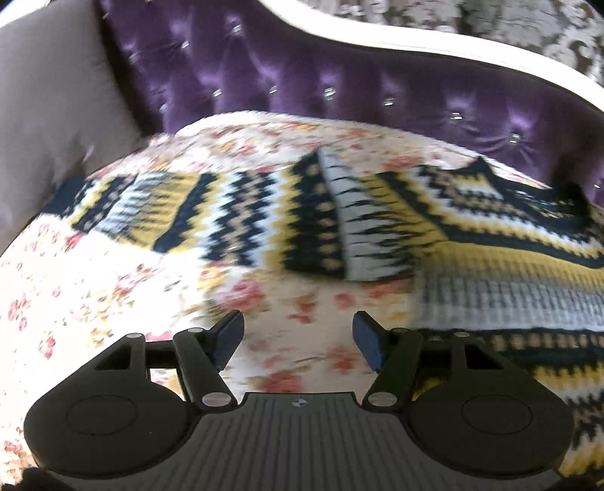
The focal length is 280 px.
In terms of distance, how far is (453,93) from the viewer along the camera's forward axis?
0.284 meters

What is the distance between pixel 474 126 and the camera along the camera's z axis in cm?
29.3

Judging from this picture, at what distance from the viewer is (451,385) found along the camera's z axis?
0.060 m

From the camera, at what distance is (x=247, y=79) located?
0.373 m

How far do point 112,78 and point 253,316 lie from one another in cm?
39.6

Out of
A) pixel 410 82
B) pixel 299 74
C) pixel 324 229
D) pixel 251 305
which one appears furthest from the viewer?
pixel 299 74

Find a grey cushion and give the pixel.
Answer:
[57,125]

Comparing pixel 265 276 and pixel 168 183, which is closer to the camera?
pixel 265 276

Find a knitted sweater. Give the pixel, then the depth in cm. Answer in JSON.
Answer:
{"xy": [502, 246], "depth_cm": 19.2}

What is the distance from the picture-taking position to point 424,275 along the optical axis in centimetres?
17.2

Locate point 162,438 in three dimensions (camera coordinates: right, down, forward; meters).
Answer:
(-0.028, 0.039, 0.044)

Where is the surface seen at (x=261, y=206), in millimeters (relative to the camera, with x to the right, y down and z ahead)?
(-30, -38, 232)

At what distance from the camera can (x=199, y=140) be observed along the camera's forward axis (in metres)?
0.340

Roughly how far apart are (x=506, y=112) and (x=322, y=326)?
35.9 centimetres

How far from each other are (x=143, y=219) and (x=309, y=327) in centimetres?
17.4

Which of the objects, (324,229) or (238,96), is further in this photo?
(238,96)

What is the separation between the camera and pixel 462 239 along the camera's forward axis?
19.7 centimetres

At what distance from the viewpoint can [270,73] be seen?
1.187ft

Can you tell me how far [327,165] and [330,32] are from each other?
274 millimetres

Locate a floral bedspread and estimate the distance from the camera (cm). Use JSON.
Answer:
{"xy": [94, 287], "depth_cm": 17.6}
